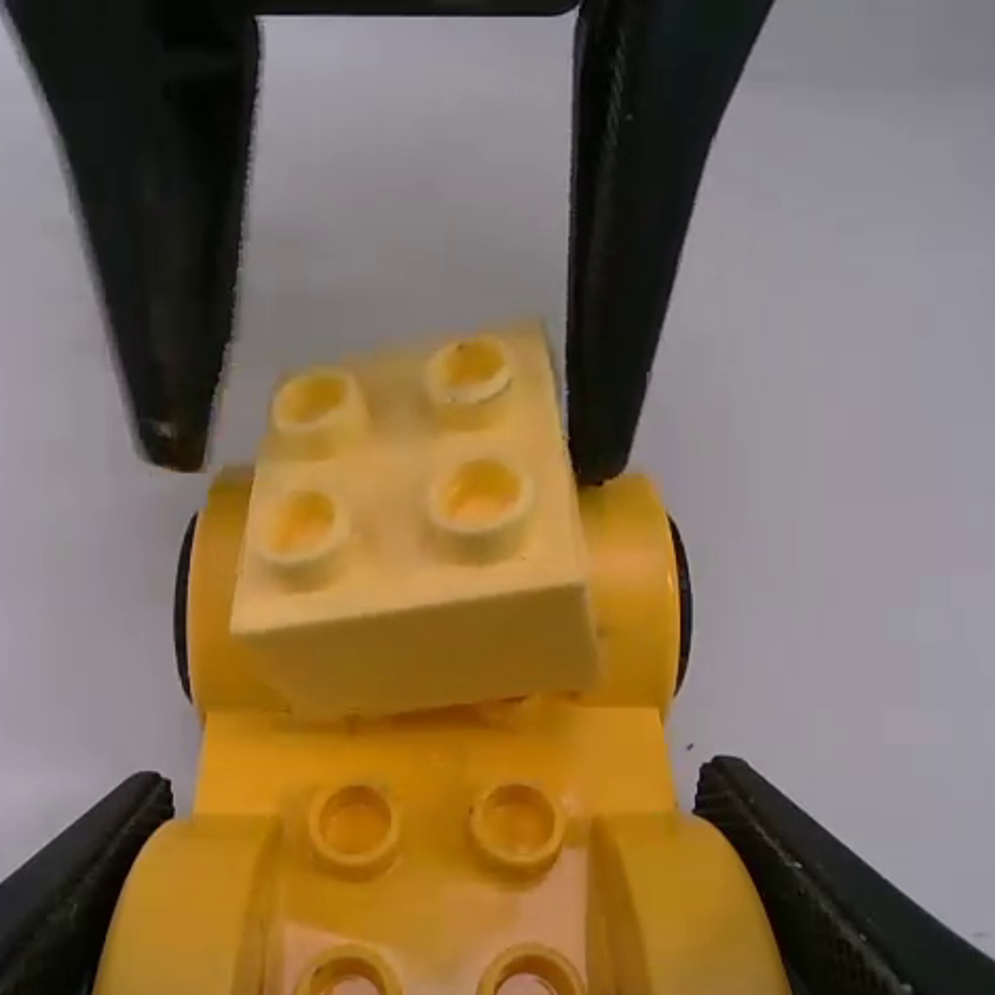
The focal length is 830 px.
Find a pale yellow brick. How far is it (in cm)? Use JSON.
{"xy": [442, 641], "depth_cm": 7.7}
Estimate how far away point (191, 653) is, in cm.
9.5
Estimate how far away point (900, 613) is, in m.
0.126
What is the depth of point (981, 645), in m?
0.123
